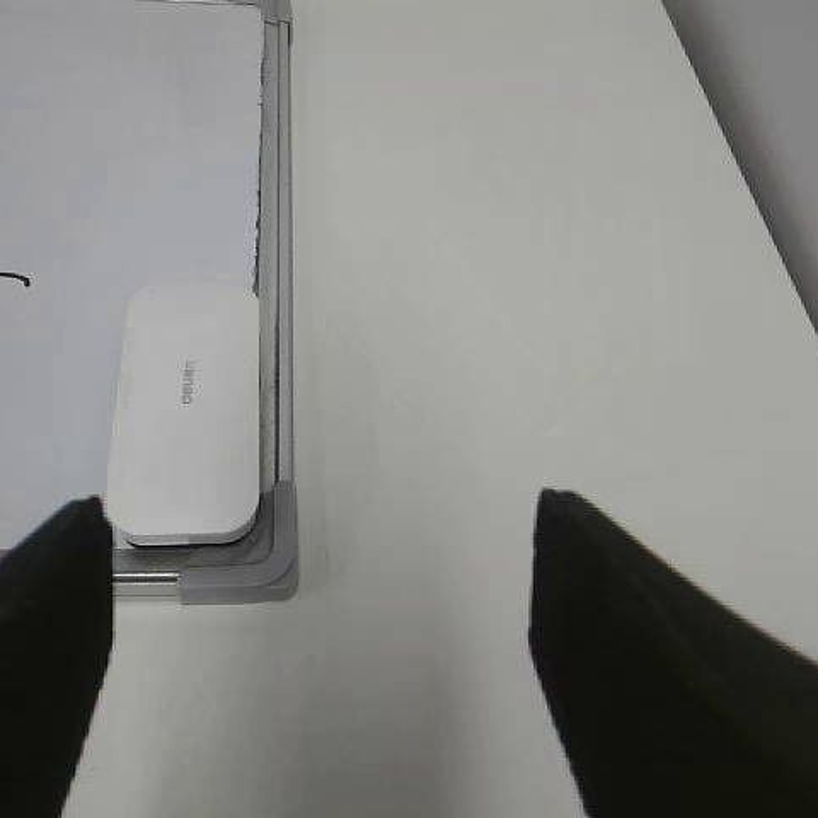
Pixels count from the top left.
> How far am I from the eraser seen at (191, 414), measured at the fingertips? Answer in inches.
about 9.3in
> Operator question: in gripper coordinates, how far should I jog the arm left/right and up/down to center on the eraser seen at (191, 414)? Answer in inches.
2.0in to the left, then 3.4in down
